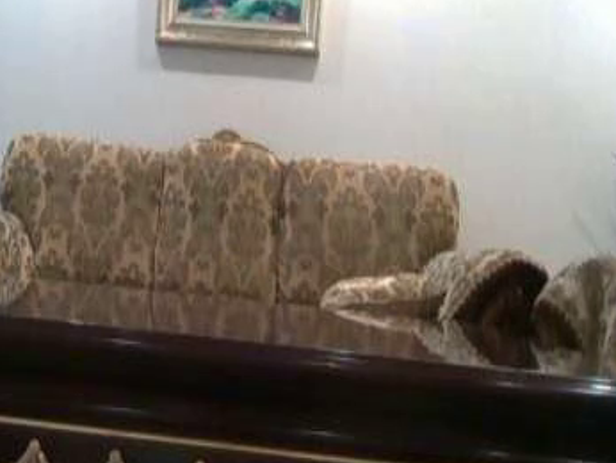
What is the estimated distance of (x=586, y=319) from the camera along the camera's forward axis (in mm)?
1774

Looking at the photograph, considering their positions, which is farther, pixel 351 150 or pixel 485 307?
pixel 351 150

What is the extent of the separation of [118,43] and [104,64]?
0.109 m

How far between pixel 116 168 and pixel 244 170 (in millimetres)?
592

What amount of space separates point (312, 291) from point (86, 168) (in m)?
1.116

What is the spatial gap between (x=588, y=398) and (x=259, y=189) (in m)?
1.992

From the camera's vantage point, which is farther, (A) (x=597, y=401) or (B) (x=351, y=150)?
(B) (x=351, y=150)

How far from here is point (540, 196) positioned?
3066 millimetres

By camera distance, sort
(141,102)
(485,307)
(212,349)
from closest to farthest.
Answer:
(212,349) < (485,307) < (141,102)

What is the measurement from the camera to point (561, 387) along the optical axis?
76.1cm

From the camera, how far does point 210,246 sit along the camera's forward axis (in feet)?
8.407

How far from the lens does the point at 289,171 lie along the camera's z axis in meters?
2.692

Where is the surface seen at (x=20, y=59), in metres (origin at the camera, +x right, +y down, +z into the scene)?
(-1.480, -0.671, 2.845)

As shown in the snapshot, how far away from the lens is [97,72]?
2.885 meters

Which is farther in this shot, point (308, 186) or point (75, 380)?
point (308, 186)

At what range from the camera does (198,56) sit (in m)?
2.941

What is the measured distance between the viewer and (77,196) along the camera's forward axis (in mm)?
2531

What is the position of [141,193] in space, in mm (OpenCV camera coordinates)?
(-766, -136, 2588)

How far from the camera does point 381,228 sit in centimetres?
262.1

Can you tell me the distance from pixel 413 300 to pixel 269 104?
1.218 meters

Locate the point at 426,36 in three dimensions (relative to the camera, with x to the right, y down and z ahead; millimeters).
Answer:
(562, -713, 3043)

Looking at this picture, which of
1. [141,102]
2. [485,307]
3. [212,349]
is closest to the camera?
[212,349]

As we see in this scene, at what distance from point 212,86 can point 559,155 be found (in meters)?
1.730
